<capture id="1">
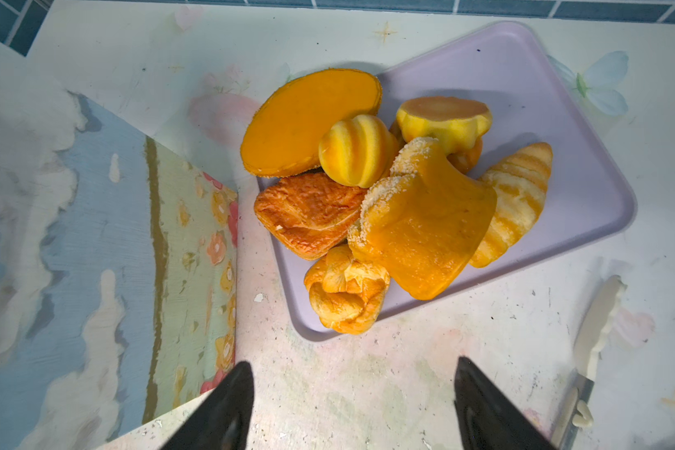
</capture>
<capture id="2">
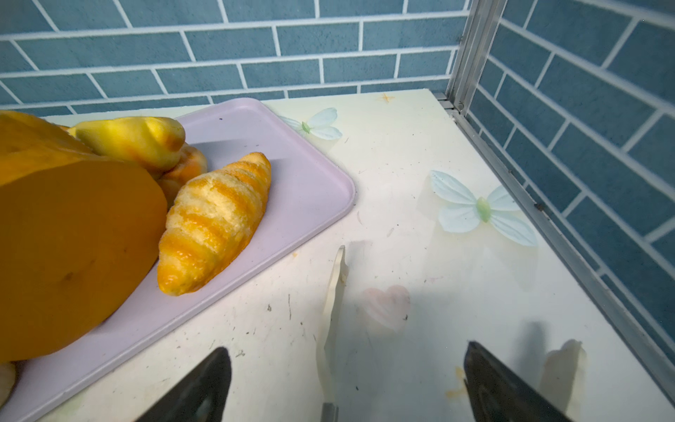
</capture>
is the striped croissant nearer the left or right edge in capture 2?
left
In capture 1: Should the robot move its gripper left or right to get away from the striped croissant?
left
